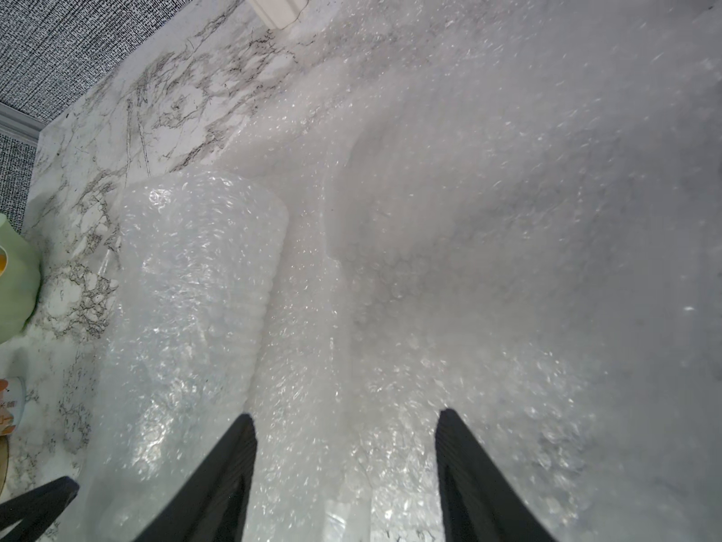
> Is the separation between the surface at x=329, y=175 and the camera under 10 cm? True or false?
False
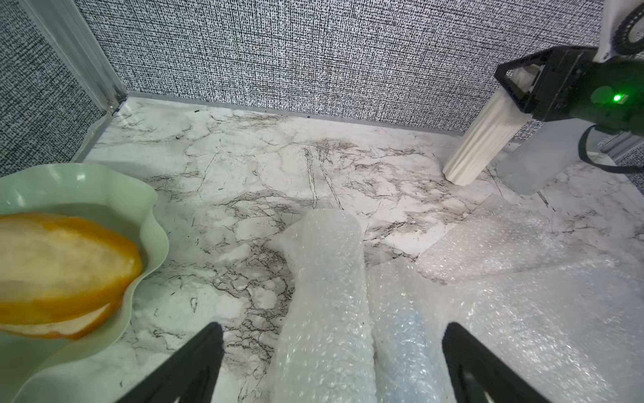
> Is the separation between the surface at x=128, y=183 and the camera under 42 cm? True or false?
True
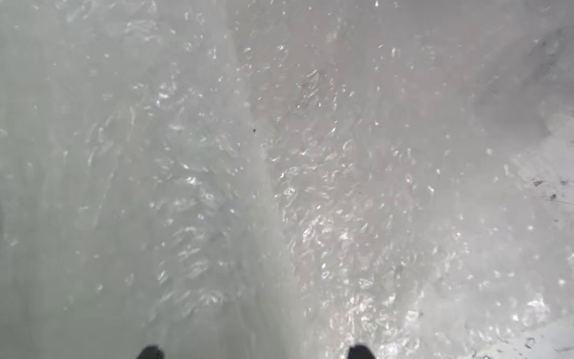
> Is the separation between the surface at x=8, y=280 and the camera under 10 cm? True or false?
False
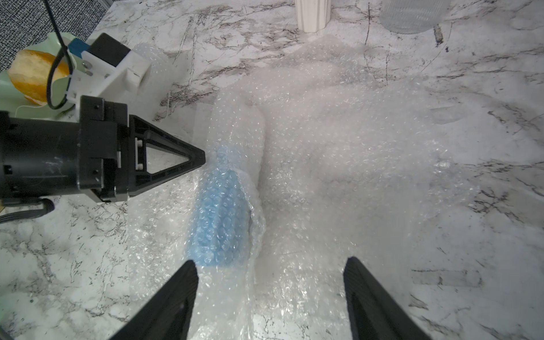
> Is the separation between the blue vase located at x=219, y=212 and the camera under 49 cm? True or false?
True
